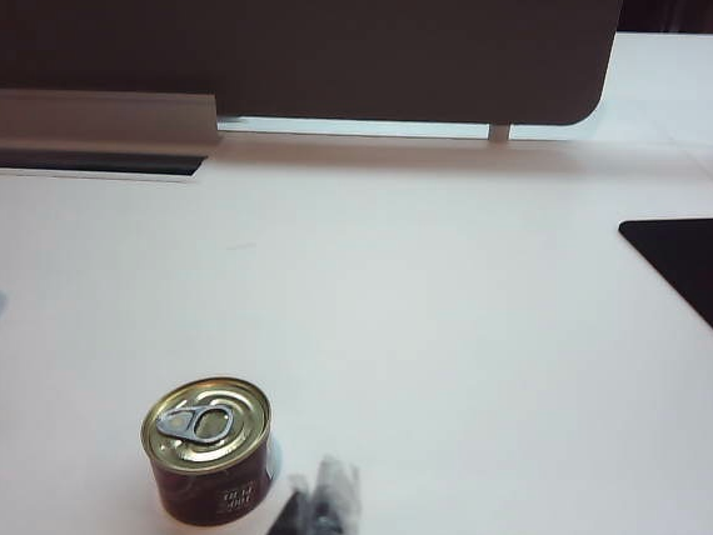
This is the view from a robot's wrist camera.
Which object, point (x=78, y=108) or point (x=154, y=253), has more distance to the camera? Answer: Point (x=78, y=108).
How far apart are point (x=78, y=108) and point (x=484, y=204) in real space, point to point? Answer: 45.9 cm.
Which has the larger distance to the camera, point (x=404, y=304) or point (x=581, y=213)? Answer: Point (x=581, y=213).
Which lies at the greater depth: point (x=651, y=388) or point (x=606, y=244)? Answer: Point (x=606, y=244).
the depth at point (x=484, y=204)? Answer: 52.2 cm.
